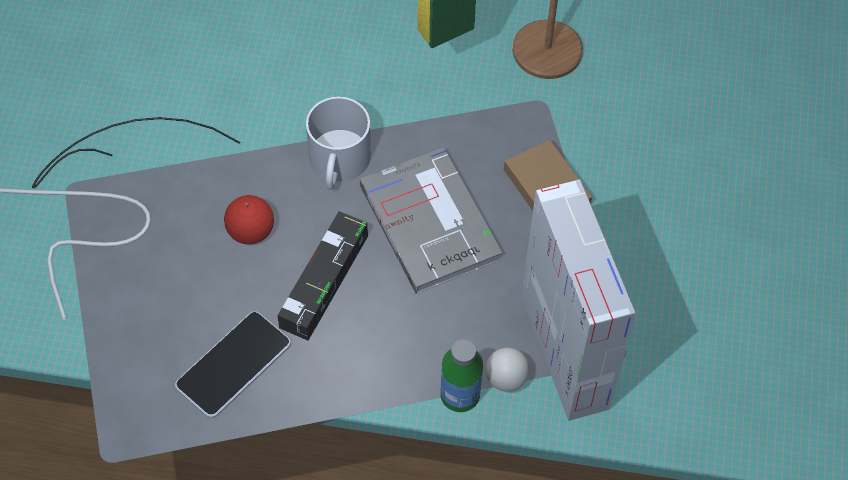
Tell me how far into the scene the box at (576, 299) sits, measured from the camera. ~6.2 ft
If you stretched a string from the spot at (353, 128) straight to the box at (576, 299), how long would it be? ~1.8 ft
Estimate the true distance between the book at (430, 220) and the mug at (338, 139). ~0.6 ft
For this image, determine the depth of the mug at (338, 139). ~7.6 ft
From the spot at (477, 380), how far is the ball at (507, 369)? ~0.2 ft
